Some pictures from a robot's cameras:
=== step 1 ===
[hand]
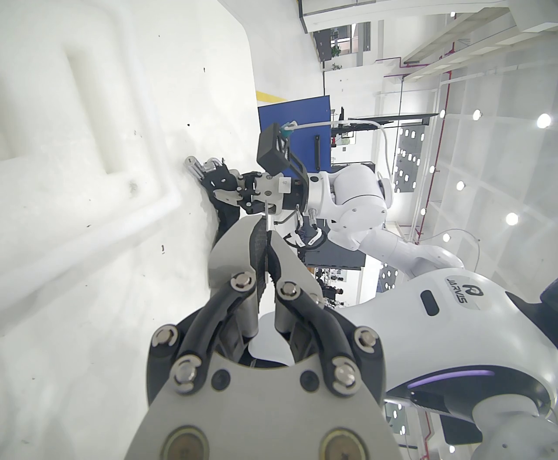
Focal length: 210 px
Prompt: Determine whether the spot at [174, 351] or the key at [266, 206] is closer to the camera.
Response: the spot at [174, 351]

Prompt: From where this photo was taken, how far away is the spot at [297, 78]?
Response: 159.1 inches

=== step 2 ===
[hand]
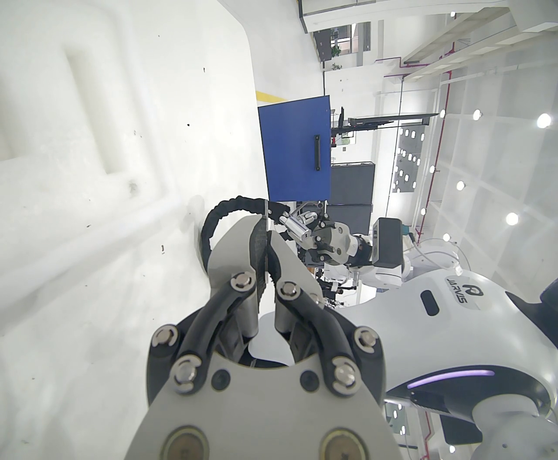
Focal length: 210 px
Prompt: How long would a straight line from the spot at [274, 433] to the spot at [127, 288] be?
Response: 9.4 inches

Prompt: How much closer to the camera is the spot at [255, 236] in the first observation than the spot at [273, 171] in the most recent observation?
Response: 31.5 inches

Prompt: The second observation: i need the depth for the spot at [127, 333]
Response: 8.9 inches

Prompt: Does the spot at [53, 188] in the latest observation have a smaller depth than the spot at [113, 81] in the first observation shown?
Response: yep

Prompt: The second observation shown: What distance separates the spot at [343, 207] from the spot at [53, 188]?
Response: 157.0 inches

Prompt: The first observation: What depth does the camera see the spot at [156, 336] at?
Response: 2.8 inches

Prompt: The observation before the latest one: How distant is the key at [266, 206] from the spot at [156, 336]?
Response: 11.3 inches

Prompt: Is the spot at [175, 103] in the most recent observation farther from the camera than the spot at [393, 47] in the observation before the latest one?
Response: nope

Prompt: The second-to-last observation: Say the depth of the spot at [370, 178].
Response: 13.4 inches

